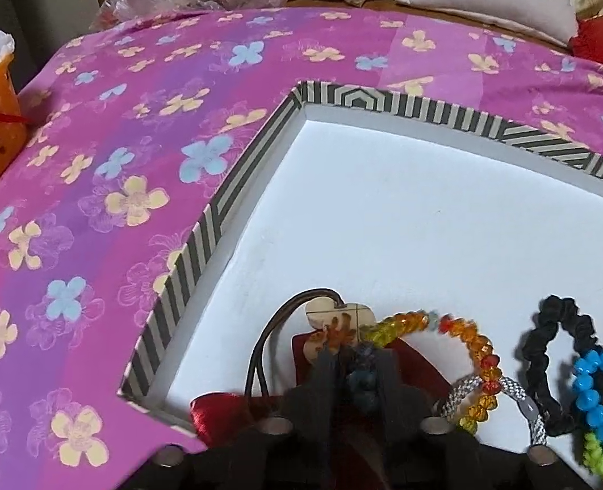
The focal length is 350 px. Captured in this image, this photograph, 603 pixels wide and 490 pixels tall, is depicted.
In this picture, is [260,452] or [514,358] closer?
[260,452]

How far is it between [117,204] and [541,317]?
10.72 inches

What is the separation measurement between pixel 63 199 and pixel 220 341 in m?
0.21

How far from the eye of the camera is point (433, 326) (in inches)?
6.11

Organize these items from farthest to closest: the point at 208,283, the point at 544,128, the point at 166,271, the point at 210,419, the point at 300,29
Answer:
1. the point at 300,29
2. the point at 544,128
3. the point at 166,271
4. the point at 208,283
5. the point at 210,419

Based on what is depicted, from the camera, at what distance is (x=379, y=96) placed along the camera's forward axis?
22.5cm

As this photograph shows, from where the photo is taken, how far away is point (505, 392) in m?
0.13

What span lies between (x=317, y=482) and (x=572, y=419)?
13.2 centimetres

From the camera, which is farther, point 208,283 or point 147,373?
point 208,283

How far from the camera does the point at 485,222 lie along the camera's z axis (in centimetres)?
19.1

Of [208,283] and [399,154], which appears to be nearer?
[208,283]

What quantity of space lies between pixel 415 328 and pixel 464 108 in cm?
15.3

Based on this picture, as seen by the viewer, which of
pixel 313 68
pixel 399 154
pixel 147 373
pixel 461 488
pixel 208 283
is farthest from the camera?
pixel 313 68

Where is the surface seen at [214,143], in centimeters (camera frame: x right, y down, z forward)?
(-6.3, -7.2, 23.6)

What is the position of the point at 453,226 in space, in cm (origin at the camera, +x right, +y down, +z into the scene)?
(8.9, -1.2, 19.1)

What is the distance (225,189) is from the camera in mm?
178

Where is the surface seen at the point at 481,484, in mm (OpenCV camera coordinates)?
(33, 46, 49)

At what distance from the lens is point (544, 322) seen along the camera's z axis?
0.14 metres

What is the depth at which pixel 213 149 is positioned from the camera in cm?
23.5

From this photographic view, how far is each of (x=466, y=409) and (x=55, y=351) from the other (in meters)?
0.23

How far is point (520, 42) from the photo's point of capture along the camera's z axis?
1.248ft

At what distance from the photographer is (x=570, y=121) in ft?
0.87

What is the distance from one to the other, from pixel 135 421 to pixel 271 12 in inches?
22.26
